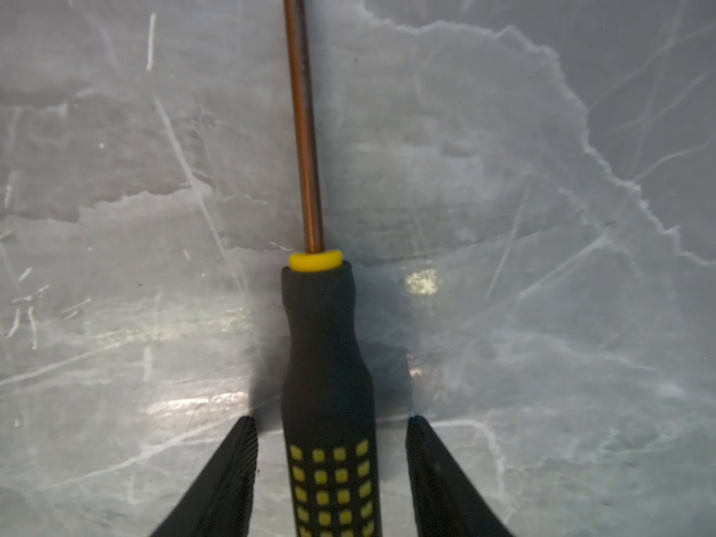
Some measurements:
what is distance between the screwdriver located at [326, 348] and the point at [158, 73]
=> around 7.7 cm
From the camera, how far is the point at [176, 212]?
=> around 8.0 cm
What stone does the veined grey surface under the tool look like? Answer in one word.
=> Marble
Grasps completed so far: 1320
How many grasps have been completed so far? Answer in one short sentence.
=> So far, 1320 grasps have been completed.
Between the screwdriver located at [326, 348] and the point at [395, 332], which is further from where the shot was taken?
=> the point at [395, 332]
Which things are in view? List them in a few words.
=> Screwdriver, two gripper fingers, grey veined surface
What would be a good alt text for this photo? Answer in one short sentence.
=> A screwdriver with a black and yellow handle lies on a grey marble-look surface between two dark gripper fingers.
